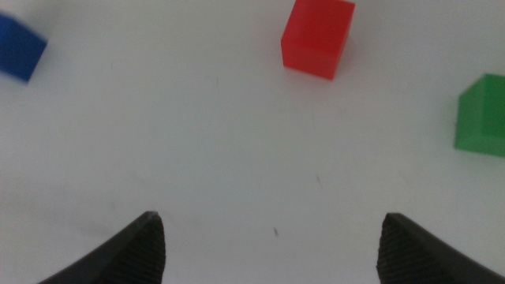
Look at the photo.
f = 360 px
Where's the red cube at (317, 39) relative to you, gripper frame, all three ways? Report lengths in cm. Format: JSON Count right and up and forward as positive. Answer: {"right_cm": 4.7, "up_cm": 4.7, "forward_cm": 21.3}
